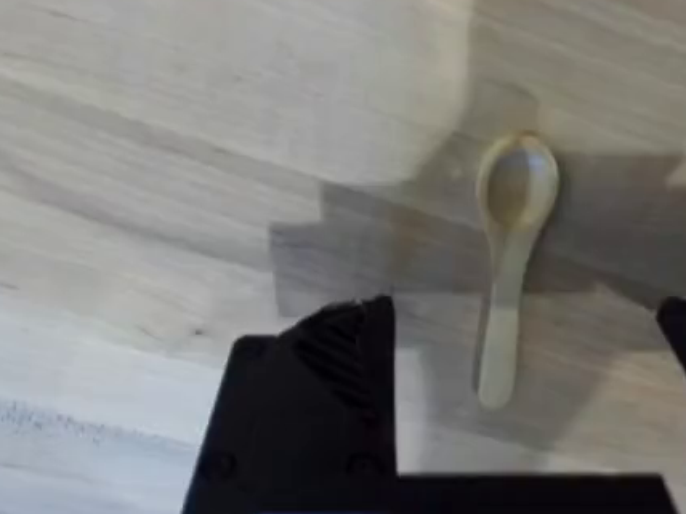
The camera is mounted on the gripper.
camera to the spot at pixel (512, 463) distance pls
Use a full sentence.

Seen from the camera, the spot at pixel (512, 463) lies at a depth of 249 millimeters.

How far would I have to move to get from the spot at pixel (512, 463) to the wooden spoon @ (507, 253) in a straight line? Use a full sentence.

Going straight from the spot at pixel (512, 463) to the wooden spoon @ (507, 253) covers 109 millimeters.

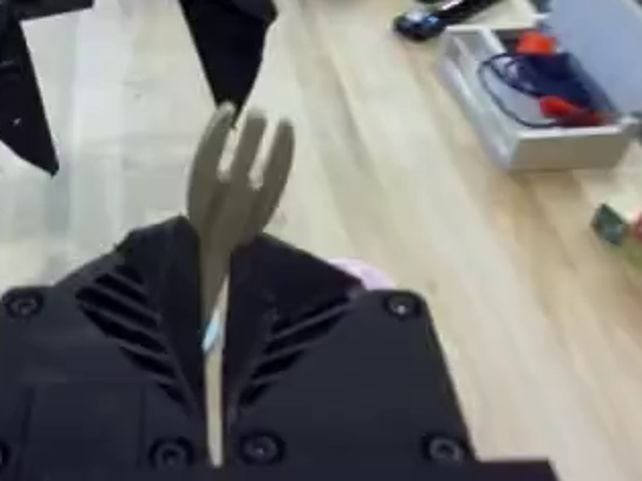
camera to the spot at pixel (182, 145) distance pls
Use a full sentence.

Seen from the camera, the spot at pixel (182, 145) lies at a depth of 669 millimeters.

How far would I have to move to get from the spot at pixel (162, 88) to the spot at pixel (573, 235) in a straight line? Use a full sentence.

Going straight from the spot at pixel (162, 88) to the spot at pixel (573, 235) covers 397 millimeters.

